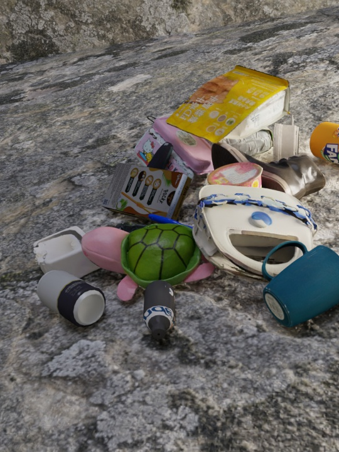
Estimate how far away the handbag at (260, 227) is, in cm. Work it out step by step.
Opposite edges: (192, 231), (316, 231)
Real size across the view: about 19.2 cm
Size in the image = 316 - 192 = 124 px
Focal length: about 580 px
Distance from the camera = focal length * real size / size in the image = 580 * 19.2 / 124 = 89.8 cm
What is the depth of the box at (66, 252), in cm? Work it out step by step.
Opposite edges: (34, 254), (84, 233)
Real size across the view: about 9.7 cm
Size in the image = sqrt((84 - 34)^2 + (254 - 233)^2) = 54 px
Distance from the camera = focal length * real size / size in the image = 580 * 9.7 / 54 = 104.2 cm
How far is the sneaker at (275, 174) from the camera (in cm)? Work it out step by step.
Opposite edges: (212, 146), (325, 183)
Real size across the view: about 23.2 cm
Size in the image = sqrt((325 - 212)^2 + (183 - 146)^2) = 119 px
Distance from the camera = focal length * real size / size in the image = 580 * 23.2 / 119 = 113.1 cm
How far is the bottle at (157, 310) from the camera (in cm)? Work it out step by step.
Opposite edges: (160, 280), (158, 340)
Real size across the view: about 8.8 cm
Size in the image = sqrt((160 - 158)^2 + (340 - 280)^2) = 60 px
Distance from the camera = focal length * real size / size in the image = 580 * 8.8 / 60 = 85.1 cm
